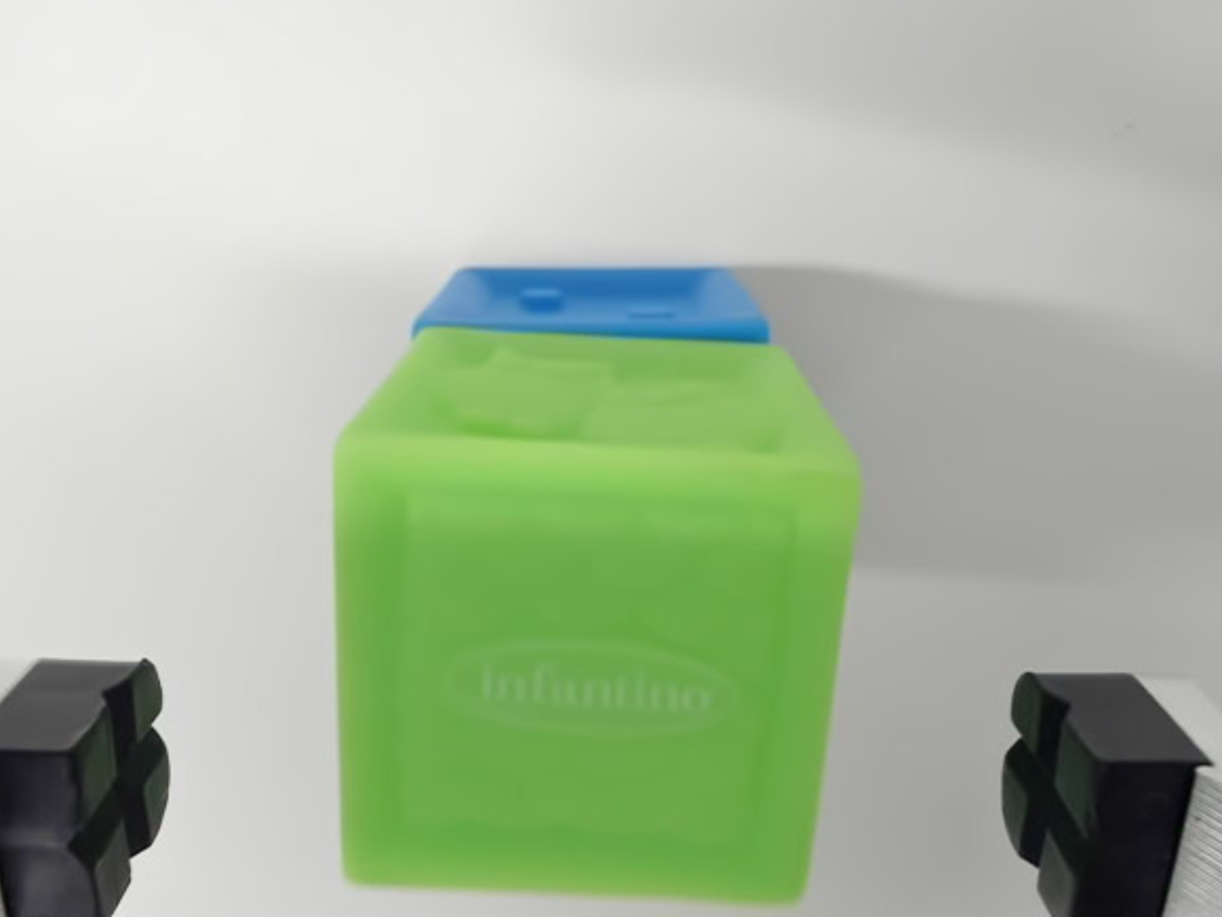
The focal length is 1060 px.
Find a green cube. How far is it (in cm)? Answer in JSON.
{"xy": [595, 532], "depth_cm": 10.9}
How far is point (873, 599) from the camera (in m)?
0.228
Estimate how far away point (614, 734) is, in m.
0.116
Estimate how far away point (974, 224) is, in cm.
20.6
